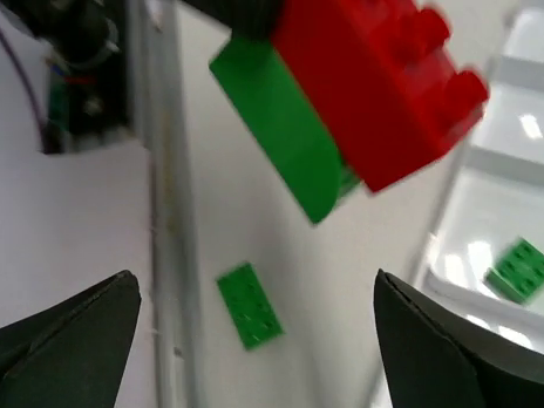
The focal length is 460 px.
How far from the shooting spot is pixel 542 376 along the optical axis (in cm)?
6.6

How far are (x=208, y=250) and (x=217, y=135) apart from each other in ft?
0.327

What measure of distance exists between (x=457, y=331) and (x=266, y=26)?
0.084 m

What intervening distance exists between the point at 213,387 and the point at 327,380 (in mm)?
82

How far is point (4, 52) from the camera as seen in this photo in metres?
0.459

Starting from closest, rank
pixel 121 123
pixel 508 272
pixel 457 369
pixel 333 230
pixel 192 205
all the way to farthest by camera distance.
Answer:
pixel 457 369
pixel 508 272
pixel 333 230
pixel 192 205
pixel 121 123

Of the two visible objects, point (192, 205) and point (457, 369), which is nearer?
point (457, 369)

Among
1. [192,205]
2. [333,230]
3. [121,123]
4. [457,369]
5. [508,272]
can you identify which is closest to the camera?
[457,369]

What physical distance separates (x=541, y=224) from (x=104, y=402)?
1.036ft

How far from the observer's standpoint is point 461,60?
1.232 ft

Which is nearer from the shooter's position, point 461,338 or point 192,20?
point 461,338

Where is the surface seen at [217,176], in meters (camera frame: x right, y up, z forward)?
(-0.045, 0.022, 0.380)

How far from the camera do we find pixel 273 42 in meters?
0.121

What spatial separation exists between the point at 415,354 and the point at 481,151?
284mm

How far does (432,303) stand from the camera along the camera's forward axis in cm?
11.5

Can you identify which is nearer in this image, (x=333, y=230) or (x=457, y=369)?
(x=457, y=369)

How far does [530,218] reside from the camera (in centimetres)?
32.6

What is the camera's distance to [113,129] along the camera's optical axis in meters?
0.411

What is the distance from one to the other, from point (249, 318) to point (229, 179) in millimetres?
113

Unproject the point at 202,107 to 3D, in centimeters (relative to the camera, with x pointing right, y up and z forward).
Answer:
(-6.1, 8.3, 40.4)

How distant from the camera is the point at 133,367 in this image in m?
0.340

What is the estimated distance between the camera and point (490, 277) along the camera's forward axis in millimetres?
314

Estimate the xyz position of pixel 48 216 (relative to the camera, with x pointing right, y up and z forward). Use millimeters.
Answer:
(-190, -11, 390)
